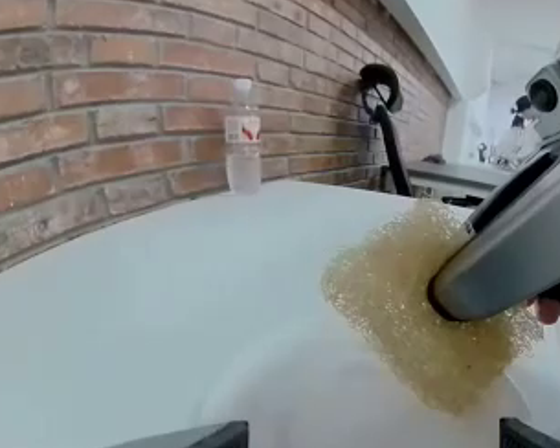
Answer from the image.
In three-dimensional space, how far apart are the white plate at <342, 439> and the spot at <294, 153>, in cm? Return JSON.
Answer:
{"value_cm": 79.4}
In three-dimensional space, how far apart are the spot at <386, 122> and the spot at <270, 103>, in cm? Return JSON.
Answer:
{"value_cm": 40.1}
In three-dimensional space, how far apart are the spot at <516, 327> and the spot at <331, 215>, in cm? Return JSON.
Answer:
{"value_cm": 35.7}
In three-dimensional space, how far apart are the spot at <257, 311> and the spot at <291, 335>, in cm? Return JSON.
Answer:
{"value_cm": 4.0}
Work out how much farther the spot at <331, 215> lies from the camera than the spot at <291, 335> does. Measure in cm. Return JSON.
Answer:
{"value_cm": 26.5}
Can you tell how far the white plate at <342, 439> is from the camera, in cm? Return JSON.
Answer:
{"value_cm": 9.7}
